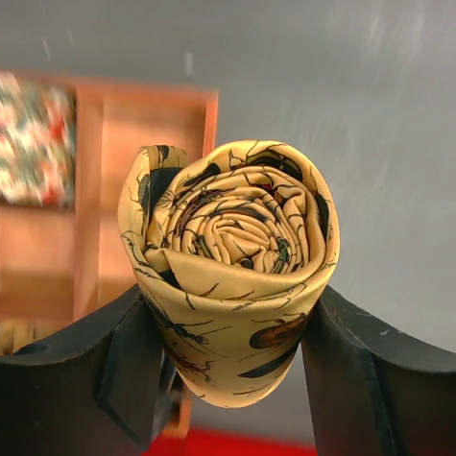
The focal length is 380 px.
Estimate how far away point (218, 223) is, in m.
0.11
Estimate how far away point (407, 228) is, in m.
0.32
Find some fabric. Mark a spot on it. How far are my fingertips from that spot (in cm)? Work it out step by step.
Where the fingertips would meet: pixel (233, 279), depth: about 14.9 cm
Fabric: pixel (230, 232), depth: about 11.1 cm
Ahead = object depth - fingertip depth = 11.1 - 14.9 = -3.8 cm
Right of the fingertips: about -0.1 cm
Down from the fingertips: about -1.9 cm
Distance = sqrt(ahead^2 + right^2 + down^2) = sqrt((-3.8)^2 + (-0.1)^2 + (-1.9)^2) = 4.2 cm
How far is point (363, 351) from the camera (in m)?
0.07
